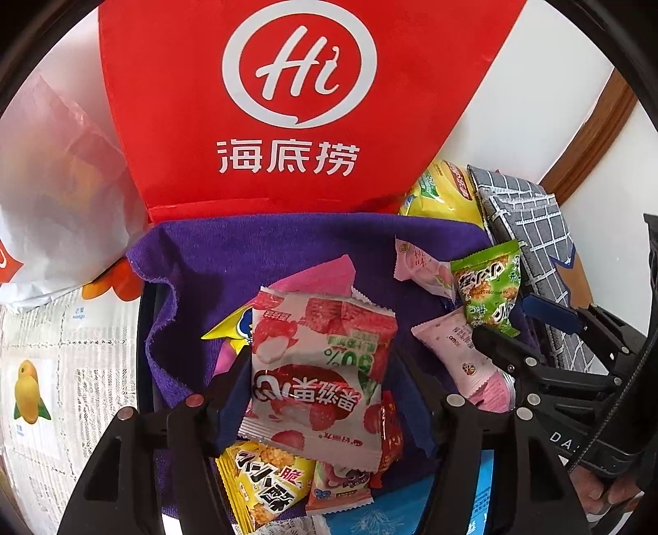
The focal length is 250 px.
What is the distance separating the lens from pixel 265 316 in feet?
0.361

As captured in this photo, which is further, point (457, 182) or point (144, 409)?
point (457, 182)

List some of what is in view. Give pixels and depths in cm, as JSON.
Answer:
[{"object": "red bag", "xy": [287, 103], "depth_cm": 11.4}, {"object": "purple cloth", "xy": [254, 255], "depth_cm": 19.7}, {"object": "yellow packet", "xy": [262, 473], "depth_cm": 9.5}, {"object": "strawberry packet", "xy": [316, 395], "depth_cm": 9.7}]

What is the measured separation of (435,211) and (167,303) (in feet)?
0.828

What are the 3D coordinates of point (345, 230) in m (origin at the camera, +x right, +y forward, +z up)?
(0.017, 0.210, 0.047)

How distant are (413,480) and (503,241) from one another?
0.259m

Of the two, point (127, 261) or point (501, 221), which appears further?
point (501, 221)

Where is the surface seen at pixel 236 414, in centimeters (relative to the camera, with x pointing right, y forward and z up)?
(-3.3, 8.0, -4.7)

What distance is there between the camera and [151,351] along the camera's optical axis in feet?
0.379

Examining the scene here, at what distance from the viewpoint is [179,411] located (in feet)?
0.216

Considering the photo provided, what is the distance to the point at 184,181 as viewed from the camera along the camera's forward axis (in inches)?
5.72

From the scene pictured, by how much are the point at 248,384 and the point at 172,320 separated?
0.071 metres

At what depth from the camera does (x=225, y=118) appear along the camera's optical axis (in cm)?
11.4

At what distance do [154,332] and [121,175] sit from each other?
0.467 ft

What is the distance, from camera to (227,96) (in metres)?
0.101

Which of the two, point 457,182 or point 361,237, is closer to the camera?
point 361,237

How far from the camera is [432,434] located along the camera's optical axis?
0.209 feet

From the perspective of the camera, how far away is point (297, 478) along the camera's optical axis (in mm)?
96
